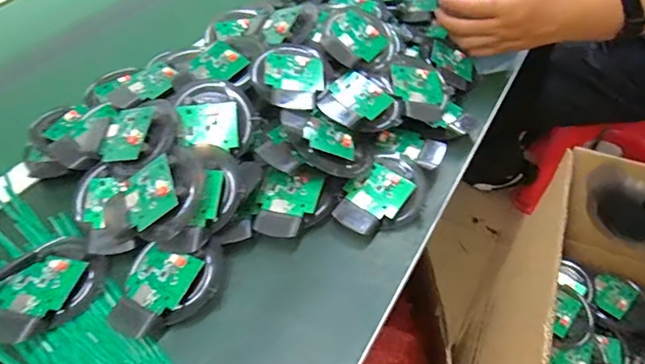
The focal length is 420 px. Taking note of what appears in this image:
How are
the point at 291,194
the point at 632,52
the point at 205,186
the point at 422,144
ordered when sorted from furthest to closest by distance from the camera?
the point at 632,52
the point at 422,144
the point at 291,194
the point at 205,186

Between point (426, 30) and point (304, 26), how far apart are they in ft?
0.70

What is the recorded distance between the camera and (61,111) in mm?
484

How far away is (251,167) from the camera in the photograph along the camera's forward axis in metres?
0.42

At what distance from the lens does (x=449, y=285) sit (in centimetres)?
126.2

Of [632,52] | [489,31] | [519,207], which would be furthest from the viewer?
[519,207]

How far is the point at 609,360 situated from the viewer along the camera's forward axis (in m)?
0.59

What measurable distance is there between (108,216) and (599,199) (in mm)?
513

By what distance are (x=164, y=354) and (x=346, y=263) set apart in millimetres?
171

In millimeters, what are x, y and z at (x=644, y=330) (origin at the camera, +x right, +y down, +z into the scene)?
(472, 218, 614)

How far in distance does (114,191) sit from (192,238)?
0.333 feet

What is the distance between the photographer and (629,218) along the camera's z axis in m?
0.46

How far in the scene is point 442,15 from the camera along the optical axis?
55.5 cm

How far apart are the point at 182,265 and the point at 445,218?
3.465ft

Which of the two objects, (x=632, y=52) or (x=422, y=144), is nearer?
(x=422, y=144)

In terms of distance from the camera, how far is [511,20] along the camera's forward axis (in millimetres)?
525

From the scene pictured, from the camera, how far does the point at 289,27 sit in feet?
1.63

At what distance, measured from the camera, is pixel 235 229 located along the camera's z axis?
0.39 meters

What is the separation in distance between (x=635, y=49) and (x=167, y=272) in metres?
0.96

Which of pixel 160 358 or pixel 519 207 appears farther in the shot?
pixel 519 207

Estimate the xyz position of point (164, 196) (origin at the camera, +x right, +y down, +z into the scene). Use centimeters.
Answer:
(-13.8, 1.3, 36.6)

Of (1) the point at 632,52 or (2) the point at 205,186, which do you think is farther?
(1) the point at 632,52

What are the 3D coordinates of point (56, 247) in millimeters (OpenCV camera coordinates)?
(-249, 61, 392)
